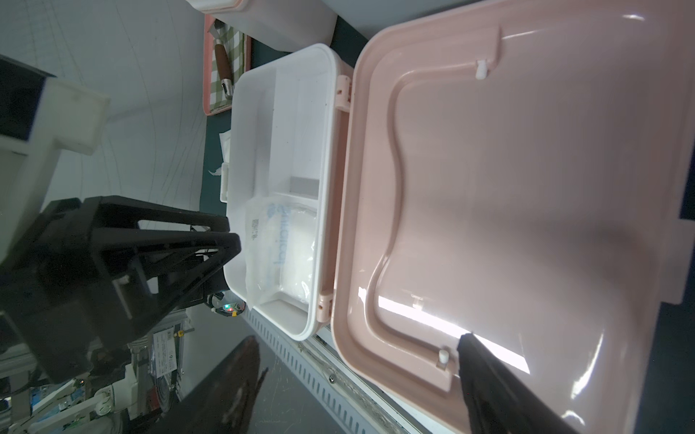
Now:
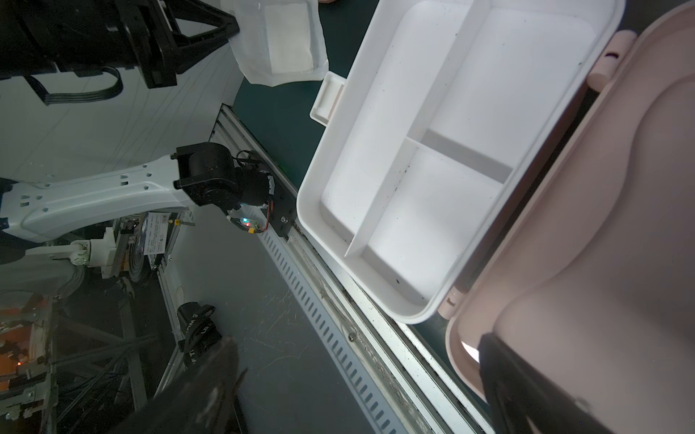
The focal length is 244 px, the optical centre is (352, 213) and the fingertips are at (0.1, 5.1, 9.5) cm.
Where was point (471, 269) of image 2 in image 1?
[325, 272]
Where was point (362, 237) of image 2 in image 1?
[270, 283]
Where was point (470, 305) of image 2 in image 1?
[339, 303]
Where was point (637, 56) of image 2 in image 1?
[365, 84]
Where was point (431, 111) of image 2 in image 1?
[288, 164]
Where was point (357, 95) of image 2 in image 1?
[242, 172]
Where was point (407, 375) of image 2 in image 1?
[383, 394]
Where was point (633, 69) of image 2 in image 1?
[366, 92]
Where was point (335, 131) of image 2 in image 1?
[234, 203]
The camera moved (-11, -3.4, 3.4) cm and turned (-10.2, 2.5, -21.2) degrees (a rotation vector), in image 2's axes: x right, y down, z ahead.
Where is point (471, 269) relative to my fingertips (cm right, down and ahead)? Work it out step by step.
Match in image 1: (325, 272)
Lens distortion: small
Without the rotation = (325, 272) rotated by (10.2, -2.5, 21.2) degrees = (304, 213)
Parallax in x = 304 - 471 = -167 px
Pixels from centre = 304 - 352 = -48 px
Depth = (focal length * move right - pixels from centre * move ahead) / parallax = (244 * (-11) - (-48) * 3.4) / (-167) = (-2684 - (-163.2)) / (-167) = -2520.8 / (-167) = 15.1 cm
Right of the camera ~ 7.3 cm
Down from the camera ~ 3.3 cm
From the fingertips = (right, down, depth) - fingertips = (7.3, 3.3, 15.1) - (0.1, 5.1, 9.5) = (7.2, -1.8, 5.6) cm
Between the fingers? no
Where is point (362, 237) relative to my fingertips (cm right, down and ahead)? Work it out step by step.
Match in image 1: (270, 283)
Lens distortion: small
Without the rotation = (270, 283) rotated by (10.2, -2.5, 21.2) degrees = (248, 204)
Parallax in x = 248 - 362 = -114 px
Pixels from centre = 248 - 352 = -104 px
Depth = (focal length * move right - pixels from centre * move ahead) / parallax = (244 * (-11) - (-104) * 3.4) / (-114) = (-2684 - (-353.6)) / (-114) = -2330.4 / (-114) = 20.4 cm
Right of the camera = (x - centre x) * depth / focal length = (362 - 352) * 20.4 / 244 = 0.8 cm
Down from the camera = (y - centre y) * depth / focal length = (237 - 213) * 20.4 / 244 = 2.0 cm
From the fingertips = (right, down, depth) - fingertips = (0.8, 2.0, 20.4) - (0.1, 5.1, 9.5) = (0.7, -3.1, 10.9) cm
Between the fingers? no
